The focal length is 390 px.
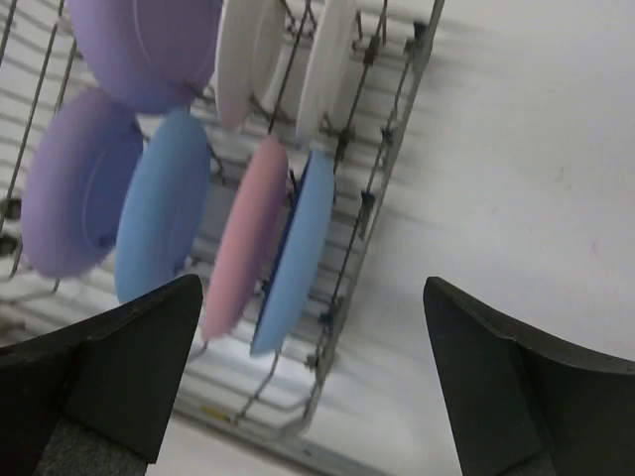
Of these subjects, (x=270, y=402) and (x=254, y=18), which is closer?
(x=254, y=18)

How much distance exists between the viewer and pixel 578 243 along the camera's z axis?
43.9 cm

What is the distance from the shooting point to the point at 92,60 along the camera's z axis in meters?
0.308

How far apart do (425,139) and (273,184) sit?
0.773ft

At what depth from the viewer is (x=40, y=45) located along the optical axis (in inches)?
21.46

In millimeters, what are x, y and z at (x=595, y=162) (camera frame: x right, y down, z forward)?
(306, -83, 438)

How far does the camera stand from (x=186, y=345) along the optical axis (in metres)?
0.133

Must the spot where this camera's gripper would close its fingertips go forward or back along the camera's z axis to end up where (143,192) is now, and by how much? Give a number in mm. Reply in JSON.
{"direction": "forward", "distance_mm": 142}

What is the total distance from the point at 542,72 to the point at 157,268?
0.463 metres

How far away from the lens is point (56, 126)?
1.036ft

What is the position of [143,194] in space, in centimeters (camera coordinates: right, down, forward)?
(-13.8, -3.0, 29.1)

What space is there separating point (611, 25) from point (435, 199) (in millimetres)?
277

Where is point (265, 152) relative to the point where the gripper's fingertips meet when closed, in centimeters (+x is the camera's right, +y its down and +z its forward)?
(-4.3, -8.5, 16.1)

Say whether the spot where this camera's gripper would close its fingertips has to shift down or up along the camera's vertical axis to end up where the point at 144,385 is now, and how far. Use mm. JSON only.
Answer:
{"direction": "down", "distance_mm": 22}

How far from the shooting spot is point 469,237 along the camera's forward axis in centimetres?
45.7

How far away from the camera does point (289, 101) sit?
47.3 cm

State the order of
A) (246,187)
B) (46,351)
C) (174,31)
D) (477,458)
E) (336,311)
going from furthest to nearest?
(336,311) > (174,31) > (246,187) > (477,458) > (46,351)

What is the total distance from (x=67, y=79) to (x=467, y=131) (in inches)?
21.18

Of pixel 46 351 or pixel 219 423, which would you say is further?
pixel 219 423

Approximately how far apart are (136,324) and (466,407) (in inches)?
3.54

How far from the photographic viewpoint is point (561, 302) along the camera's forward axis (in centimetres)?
44.1

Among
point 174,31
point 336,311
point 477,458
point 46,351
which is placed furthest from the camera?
point 336,311

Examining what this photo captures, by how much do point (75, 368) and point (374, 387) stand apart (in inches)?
17.23

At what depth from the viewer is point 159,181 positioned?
11.82 inches

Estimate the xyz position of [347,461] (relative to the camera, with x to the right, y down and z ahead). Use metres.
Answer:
(0.026, 0.277, 0.473)

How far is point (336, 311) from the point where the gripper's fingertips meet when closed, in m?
0.317

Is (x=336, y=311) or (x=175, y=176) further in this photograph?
(x=336, y=311)
